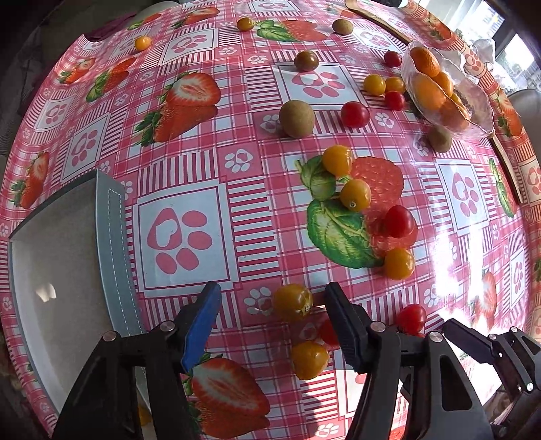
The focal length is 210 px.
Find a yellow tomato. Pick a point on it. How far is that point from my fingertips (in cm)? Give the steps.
Where the fingertips would meet: pixel (272, 285), depth ≈ 13.1 cm
Yellow tomato: pixel (292, 302), depth ≈ 10.5 cm
Ahead = object depth − fingertip depth = 10.5 − 13.1 = -2.6 cm
Right of the fingertips ≈ 1.1 cm
Down from the fingertips ≈ 0.3 cm
Total distance = √(ahead² + right² + down²) = √((-2.6)² + 1.1² + 0.3²) = 2.8 cm
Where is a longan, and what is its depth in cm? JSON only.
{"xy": [297, 118], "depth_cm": 12.1}
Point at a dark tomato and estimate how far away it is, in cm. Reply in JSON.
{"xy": [306, 61], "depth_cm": 13.9}
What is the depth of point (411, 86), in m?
0.130
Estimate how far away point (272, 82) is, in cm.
15.1
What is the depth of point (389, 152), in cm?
14.0
